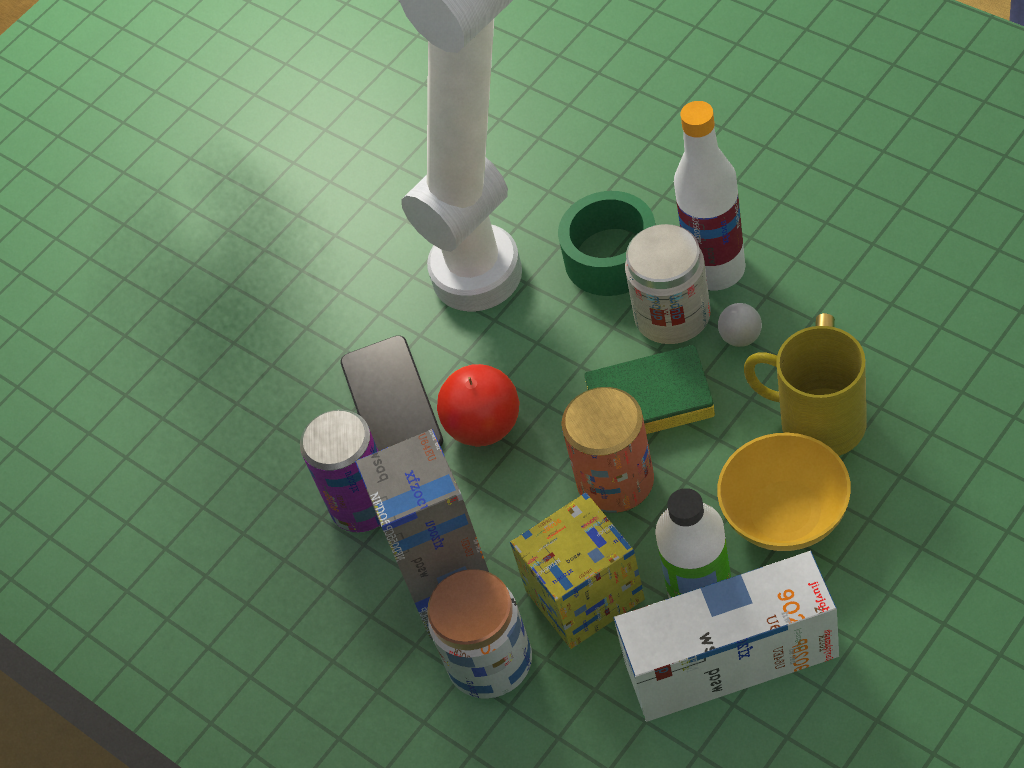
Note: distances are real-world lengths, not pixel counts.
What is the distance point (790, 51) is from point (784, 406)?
51.1 cm

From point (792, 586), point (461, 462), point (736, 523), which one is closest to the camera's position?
point (792, 586)

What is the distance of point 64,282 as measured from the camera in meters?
2.07

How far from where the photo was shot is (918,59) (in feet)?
6.73

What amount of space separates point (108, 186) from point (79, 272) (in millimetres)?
122

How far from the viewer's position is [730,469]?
5.757 feet

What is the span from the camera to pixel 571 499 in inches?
71.17

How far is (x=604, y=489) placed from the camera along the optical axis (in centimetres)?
175.3

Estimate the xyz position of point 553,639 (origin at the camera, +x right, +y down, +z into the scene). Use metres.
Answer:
(0.038, 0.232, 1.727)

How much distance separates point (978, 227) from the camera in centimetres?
191.1

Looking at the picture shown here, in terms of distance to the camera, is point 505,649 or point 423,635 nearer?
point 505,649

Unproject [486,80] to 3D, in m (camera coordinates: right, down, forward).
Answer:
(-0.022, -0.265, 1.664)

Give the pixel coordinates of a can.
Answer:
[338,468]

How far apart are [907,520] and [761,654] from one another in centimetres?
21.4

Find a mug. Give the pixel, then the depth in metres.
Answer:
(818, 373), 1.807 metres

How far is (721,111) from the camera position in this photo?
80.89 inches

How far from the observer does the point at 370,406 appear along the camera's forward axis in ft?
6.23

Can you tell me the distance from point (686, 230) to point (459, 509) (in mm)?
405

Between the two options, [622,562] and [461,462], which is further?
[461,462]
